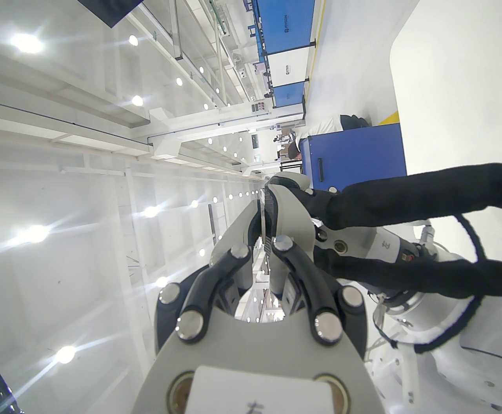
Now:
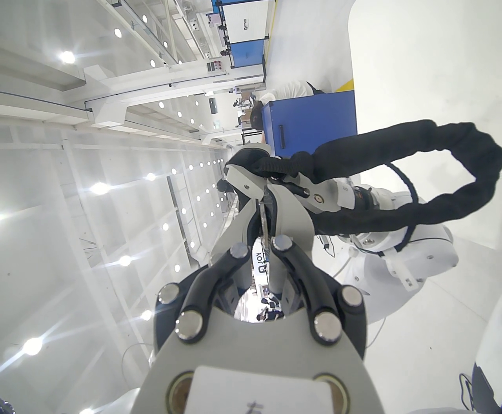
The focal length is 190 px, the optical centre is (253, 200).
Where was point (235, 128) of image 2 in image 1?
[274, 161]
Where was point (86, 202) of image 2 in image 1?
[137, 223]
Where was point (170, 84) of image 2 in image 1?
[219, 124]
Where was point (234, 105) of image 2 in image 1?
[274, 140]
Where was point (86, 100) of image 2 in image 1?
[149, 136]
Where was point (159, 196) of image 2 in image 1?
[199, 222]
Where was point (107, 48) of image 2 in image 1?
[169, 94]
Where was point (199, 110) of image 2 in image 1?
[242, 145]
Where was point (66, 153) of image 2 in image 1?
[127, 179]
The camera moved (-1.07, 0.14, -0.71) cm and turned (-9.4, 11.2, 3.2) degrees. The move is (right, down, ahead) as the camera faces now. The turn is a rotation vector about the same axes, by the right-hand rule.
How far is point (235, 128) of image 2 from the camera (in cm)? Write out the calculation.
In image 1: (274, 161)
Lens distortion: small
Corrected for the turn = (274, 161) rotated by (9.4, -11.2, -3.2) degrees = (234, 127)
Shift in x = 234 - 235 = -1 px, too small to triangulate
Depth ~ 717.8 cm
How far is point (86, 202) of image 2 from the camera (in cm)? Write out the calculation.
In image 1: (137, 223)
Lens distortion: too large to triangulate
Depth ~ 419.9 cm
